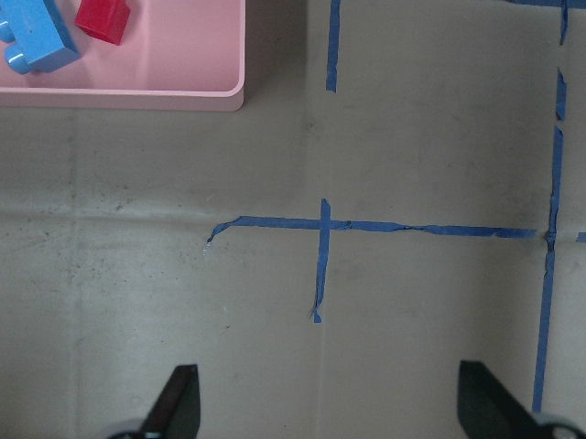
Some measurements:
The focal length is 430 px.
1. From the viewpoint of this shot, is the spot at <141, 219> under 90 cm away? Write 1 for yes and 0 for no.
1
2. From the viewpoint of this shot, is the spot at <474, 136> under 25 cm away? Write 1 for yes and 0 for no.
0
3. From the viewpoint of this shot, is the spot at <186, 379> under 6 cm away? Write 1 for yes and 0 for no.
0
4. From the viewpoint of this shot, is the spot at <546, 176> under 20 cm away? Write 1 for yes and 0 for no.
0
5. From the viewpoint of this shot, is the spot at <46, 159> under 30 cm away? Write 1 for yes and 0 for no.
0
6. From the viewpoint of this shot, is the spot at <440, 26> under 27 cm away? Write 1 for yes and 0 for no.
0
